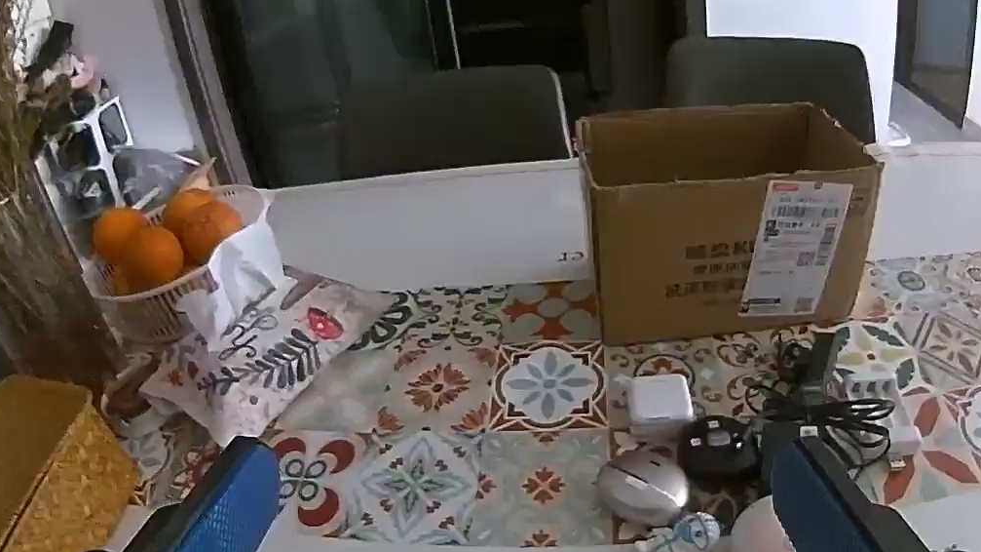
Query: To slide the cardboard box at (675, 262) to the horizontal centre of the photo, which way should it move, left or right?
Result: left
Query: Which would leave less of the scene visible when the robot holds it up to its camera, the white charger cube at (659, 399) or the cardboard box at (675, 262)?
Result: the cardboard box
